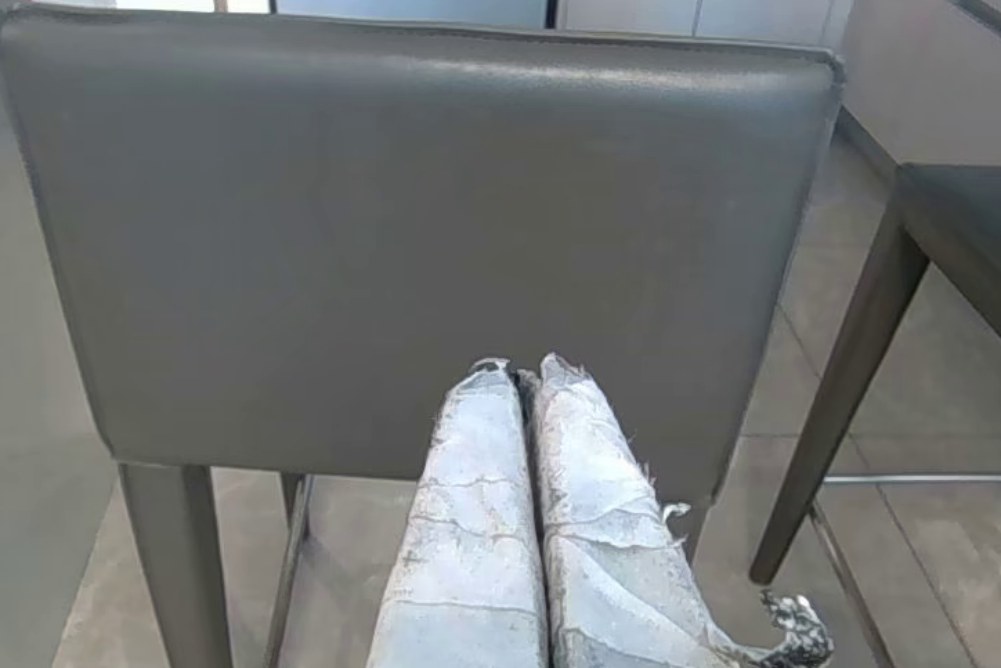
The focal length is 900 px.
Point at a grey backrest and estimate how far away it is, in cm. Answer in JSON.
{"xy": [361, 206], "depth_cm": 40.5}
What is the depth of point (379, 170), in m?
0.393
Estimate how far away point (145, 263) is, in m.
0.437
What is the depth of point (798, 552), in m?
1.179
